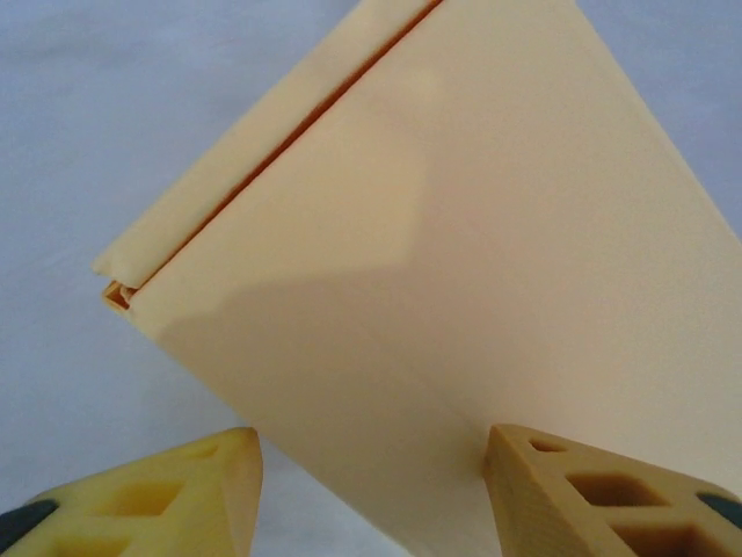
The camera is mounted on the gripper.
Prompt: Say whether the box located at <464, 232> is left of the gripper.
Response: No.

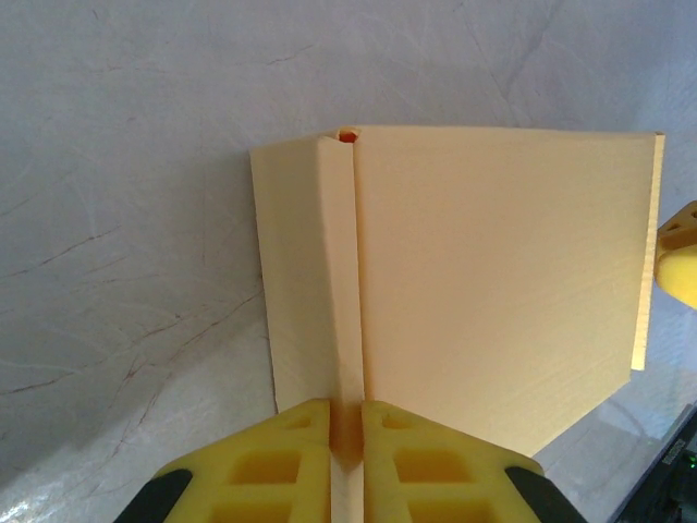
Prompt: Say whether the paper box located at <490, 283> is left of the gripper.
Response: No.

